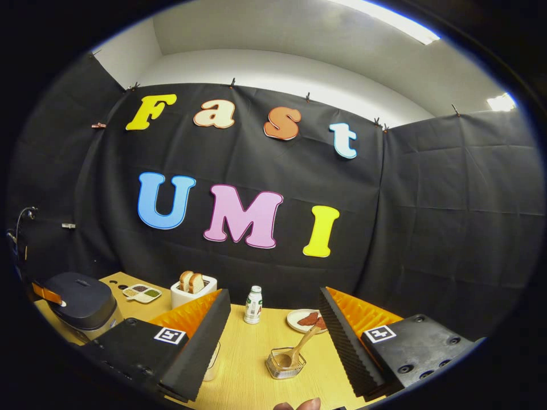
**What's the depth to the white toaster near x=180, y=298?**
Maybe 49.3 cm.

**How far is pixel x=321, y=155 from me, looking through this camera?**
101.5 cm, roughly.

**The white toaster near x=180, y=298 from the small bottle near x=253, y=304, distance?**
Somewhere around 26.9 cm.

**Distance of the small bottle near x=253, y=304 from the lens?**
Its depth is about 58.9 cm.

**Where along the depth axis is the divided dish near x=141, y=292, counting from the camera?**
Approximately 57.4 cm.

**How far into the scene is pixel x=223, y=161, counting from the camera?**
Roughly 90.2 cm.

